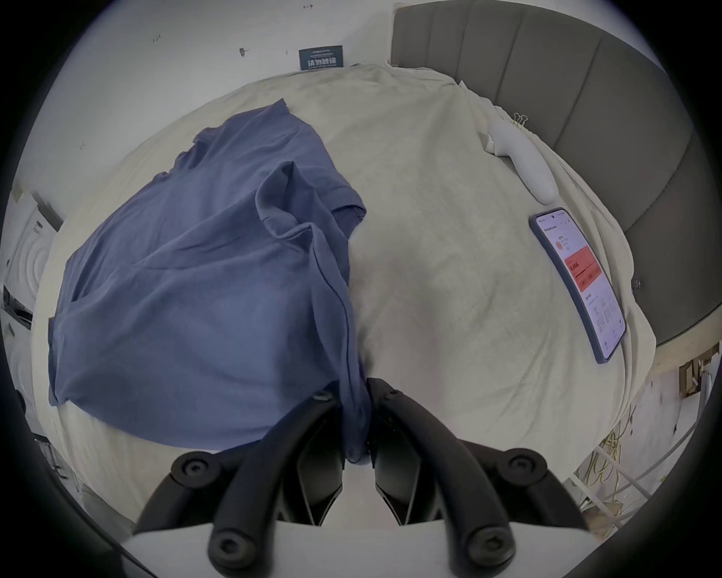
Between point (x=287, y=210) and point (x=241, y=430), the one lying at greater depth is point (x=287, y=210).
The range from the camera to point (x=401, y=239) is 150 mm.
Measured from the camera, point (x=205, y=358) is 127 mm away.
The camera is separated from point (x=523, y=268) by 144 mm.
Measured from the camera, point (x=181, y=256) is 143 mm away.
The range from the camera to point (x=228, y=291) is 141 mm.
